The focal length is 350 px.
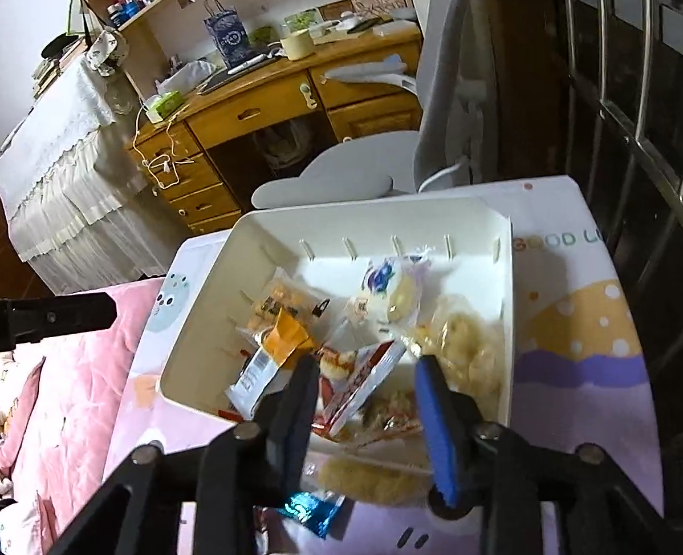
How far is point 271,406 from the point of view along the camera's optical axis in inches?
3.63

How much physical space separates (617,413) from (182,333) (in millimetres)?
433

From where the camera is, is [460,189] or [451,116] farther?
[451,116]

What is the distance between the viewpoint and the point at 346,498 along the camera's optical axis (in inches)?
10.61

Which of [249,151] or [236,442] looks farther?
[249,151]

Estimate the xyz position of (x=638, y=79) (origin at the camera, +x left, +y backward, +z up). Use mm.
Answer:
(-369, -265, 252)

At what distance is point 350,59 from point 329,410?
0.950 metres

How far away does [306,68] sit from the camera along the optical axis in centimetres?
91.4

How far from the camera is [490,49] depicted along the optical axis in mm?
567

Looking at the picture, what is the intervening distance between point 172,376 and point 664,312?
60.1 centimetres

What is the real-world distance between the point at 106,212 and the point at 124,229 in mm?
123

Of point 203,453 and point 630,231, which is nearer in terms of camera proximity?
point 203,453

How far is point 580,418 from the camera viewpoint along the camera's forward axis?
23.3cm

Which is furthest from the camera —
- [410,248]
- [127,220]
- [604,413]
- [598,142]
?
[127,220]

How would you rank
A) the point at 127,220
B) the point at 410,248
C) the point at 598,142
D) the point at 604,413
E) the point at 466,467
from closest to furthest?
1. the point at 466,467
2. the point at 604,413
3. the point at 410,248
4. the point at 598,142
5. the point at 127,220

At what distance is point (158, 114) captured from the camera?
3.607ft

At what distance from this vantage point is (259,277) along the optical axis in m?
0.451

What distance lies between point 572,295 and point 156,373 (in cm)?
54.2

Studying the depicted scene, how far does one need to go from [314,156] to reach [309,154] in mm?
29

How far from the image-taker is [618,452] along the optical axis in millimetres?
199

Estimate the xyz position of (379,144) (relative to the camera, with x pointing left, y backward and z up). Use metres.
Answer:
(-0.105, -0.935, 0.377)

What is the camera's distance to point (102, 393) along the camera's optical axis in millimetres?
659

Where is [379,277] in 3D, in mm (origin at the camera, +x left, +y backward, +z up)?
(-39, -357, 0)
